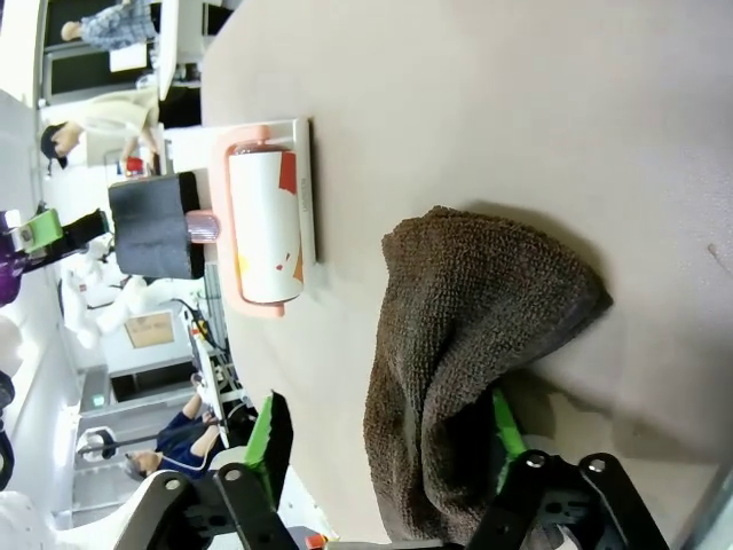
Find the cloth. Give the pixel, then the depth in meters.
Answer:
[470,332], 0.126 meters

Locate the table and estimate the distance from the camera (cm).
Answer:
(514, 104), 13.3 cm

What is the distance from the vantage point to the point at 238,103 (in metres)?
0.443

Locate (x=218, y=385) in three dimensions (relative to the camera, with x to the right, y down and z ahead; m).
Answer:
(-0.782, 0.541, 2.065)

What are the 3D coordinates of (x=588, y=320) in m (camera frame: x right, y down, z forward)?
(0.073, 0.012, 0.124)

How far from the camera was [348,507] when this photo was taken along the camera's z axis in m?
0.366

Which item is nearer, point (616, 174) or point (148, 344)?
point (616, 174)

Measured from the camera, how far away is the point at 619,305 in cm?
11.3

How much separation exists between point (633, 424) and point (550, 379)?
37 mm

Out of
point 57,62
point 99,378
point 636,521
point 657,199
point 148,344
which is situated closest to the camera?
point 636,521

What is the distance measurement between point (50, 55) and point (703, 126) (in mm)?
5275

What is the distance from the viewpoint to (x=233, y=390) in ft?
7.118

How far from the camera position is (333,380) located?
12.91 inches

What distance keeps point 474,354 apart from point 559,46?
104 millimetres

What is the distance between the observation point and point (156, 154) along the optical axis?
1.792 metres

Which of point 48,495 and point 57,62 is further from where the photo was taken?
point 57,62

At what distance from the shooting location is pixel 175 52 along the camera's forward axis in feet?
3.790

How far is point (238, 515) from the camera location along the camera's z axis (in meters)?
0.083

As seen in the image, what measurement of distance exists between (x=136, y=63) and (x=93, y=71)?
0.803m
